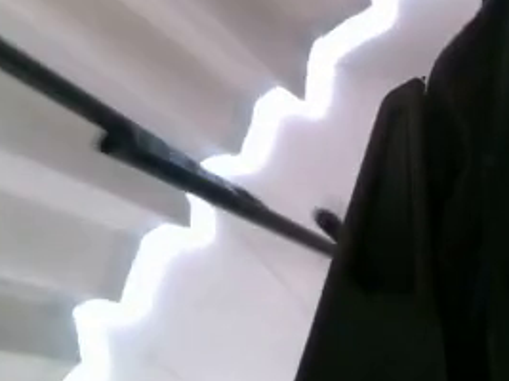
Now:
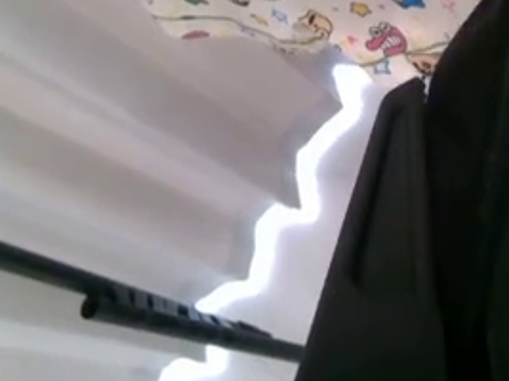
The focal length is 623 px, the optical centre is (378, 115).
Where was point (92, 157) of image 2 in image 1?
out of view
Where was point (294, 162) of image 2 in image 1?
[309, 52]
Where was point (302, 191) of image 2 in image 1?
[310, 83]
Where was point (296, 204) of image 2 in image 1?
[301, 95]
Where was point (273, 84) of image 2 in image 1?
out of view
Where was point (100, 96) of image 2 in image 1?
out of view
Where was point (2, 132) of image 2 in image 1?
out of view
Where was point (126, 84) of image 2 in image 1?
out of view
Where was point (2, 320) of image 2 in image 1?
out of view
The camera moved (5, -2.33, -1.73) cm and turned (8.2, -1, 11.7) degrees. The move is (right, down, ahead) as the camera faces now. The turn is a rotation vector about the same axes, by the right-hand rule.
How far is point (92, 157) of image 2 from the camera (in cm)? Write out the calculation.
In image 1: out of view, so can't triangulate
Estimated depth: about 109.5 cm
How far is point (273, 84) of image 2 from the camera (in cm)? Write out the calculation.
In image 1: out of view, so can't triangulate
Estimated depth: about 136.8 cm
